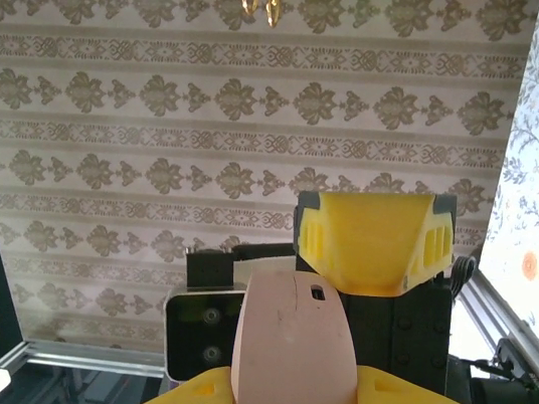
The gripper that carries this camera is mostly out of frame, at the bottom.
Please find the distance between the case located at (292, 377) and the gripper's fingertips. The case located at (292, 377) lies roughly 1.5 cm from the fingertips.
